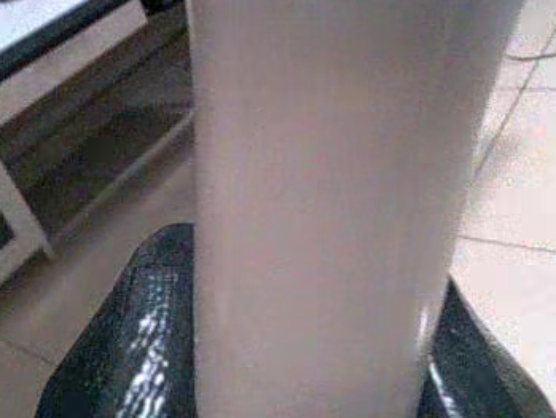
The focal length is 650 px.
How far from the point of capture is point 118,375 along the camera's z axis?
58 mm

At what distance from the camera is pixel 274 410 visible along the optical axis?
58 mm

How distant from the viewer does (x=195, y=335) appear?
6.3 cm

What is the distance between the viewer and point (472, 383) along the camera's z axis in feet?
0.20

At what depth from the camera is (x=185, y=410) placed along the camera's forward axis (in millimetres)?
57

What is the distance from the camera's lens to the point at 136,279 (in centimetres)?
7.2

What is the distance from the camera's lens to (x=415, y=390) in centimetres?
5.9

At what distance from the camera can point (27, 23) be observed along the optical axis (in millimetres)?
584

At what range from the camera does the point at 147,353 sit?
0.06 m

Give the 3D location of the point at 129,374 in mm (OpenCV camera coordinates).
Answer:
(-13, 15, 58)
